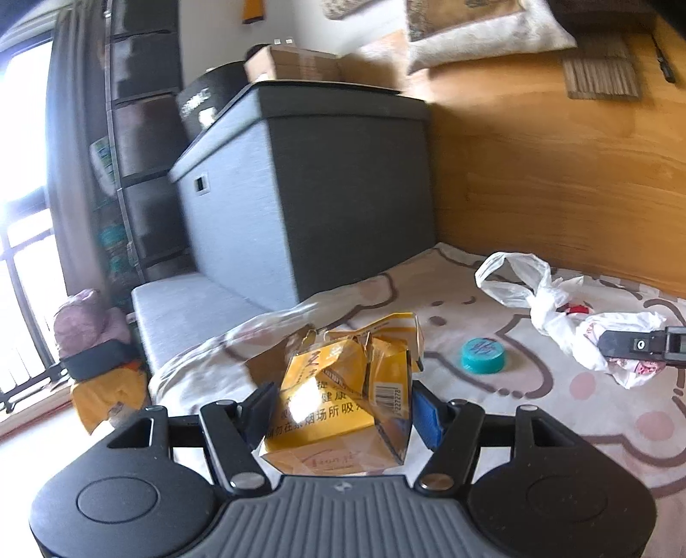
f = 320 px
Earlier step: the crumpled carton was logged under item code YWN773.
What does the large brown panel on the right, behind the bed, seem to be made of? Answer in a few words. Wood or wood veneer
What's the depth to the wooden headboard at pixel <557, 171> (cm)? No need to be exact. 41 centimetres
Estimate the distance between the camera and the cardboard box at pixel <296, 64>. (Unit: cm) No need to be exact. 58 centimetres
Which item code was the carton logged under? The carton was logged under item code YWN773.
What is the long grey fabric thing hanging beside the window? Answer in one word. Curtain
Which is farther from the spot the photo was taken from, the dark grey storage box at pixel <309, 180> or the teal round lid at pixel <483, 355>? the dark grey storage box
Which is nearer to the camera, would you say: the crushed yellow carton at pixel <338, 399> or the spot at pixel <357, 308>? the crushed yellow carton at pixel <338, 399>
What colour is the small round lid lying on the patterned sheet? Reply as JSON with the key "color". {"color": "teal"}
